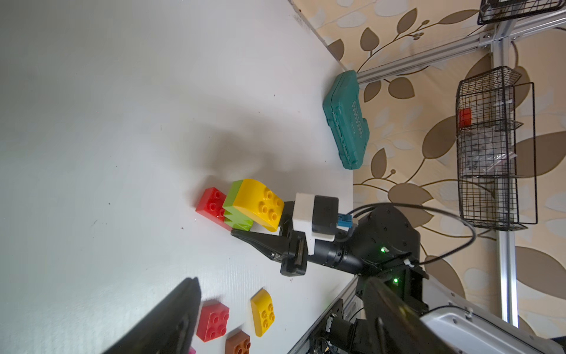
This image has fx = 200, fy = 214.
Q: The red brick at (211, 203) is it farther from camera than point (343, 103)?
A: No.
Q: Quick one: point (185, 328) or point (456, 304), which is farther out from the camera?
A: Point (456, 304).
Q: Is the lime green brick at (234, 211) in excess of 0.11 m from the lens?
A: Yes.
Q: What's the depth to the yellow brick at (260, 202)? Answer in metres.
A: 0.229 m.
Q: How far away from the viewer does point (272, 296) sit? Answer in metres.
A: 0.375 m.
